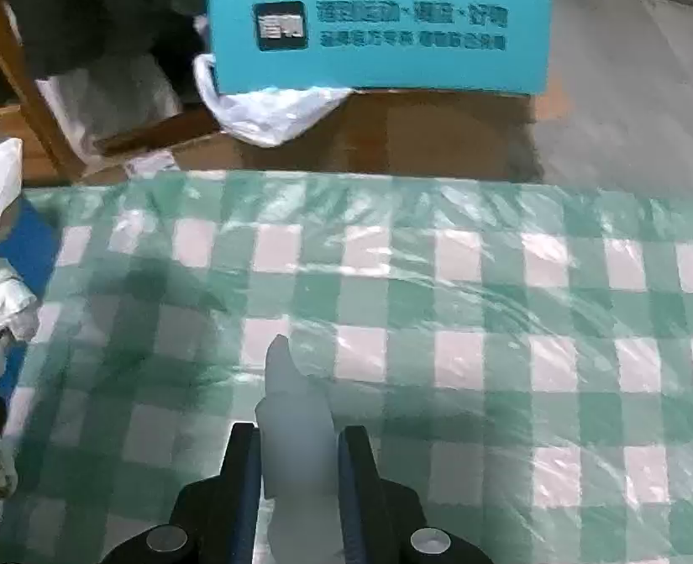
**How far from the camera would you say the spot at (478,316) is?**
approximately 31.6 centimeters

**which of the spot at (611,451) and the spot at (685,20) does the camera see from farther away**
the spot at (685,20)

**From the camera, how far is the spot at (57,520)?**
approximately 24.1 centimeters

**Estimate depth: the spot at (429,540).**
approximately 7.5 centimeters

**How far away from the viewer does the spot at (565,22) sit?**
approximately 114.4 centimeters

**How far apart, point to point, are the spot at (611,451) and the spot at (429,540)?**
approximately 24.7 centimeters

